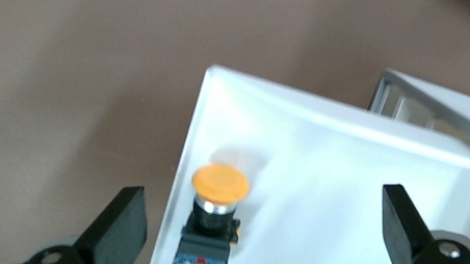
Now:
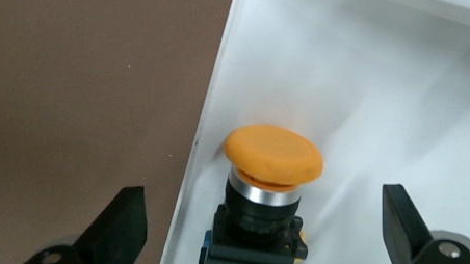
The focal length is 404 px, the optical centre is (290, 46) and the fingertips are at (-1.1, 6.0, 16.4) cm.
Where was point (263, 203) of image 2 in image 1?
[212, 212]
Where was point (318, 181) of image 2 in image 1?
[251, 197]
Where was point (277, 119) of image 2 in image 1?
[227, 161]
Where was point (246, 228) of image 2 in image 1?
[203, 225]
